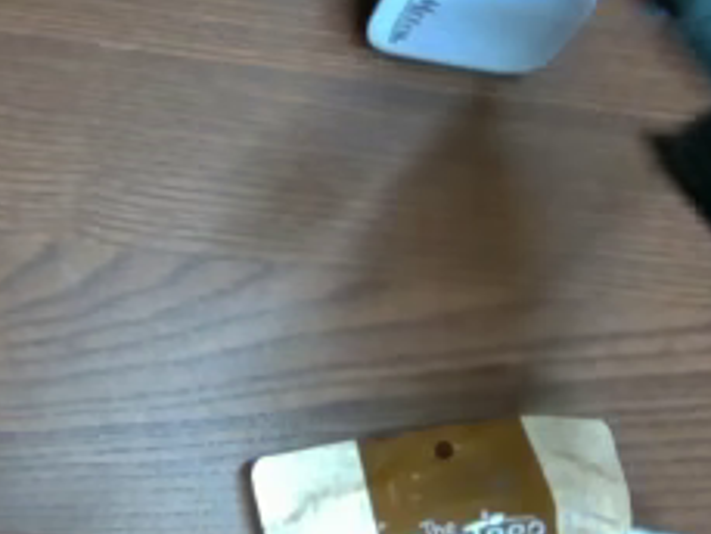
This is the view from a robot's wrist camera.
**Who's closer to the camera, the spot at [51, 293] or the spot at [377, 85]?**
The spot at [51, 293]

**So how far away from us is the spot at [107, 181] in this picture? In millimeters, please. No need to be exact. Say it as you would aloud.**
Four hundred twenty-nine millimetres

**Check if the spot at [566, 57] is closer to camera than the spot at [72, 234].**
No

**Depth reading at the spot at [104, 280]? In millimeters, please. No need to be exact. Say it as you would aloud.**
Four hundred seventeen millimetres

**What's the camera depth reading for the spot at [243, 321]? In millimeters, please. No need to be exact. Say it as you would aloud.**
Four hundred thirty-three millimetres

